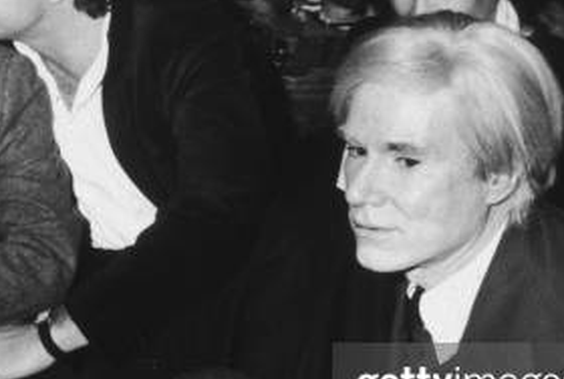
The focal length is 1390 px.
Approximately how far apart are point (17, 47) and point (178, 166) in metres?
0.49

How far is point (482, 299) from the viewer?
1.75 meters

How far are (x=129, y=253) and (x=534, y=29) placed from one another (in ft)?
3.14

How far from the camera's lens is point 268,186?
244 centimetres

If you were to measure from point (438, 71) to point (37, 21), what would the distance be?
3.22 ft

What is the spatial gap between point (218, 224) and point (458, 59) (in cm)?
70

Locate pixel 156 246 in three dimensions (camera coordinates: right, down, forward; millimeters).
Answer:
(-218, 99, 2391)

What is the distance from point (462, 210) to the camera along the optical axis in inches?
71.2

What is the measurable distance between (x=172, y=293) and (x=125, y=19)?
51 centimetres

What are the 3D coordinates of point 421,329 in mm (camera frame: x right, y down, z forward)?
(196, 197, 1950)

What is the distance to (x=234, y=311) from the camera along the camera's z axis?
248cm

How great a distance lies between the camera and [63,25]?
2541 mm

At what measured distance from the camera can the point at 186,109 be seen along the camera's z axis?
242 centimetres

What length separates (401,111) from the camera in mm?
1818

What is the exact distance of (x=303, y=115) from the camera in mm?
3177

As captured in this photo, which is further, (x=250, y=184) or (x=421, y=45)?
(x=250, y=184)

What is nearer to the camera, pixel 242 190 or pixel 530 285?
pixel 530 285

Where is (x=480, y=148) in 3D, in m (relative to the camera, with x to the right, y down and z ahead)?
(0.25, -0.05, 1.79)

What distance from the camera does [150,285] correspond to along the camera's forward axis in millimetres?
2403

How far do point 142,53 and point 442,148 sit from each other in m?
0.85

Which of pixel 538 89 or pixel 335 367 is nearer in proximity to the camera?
pixel 538 89
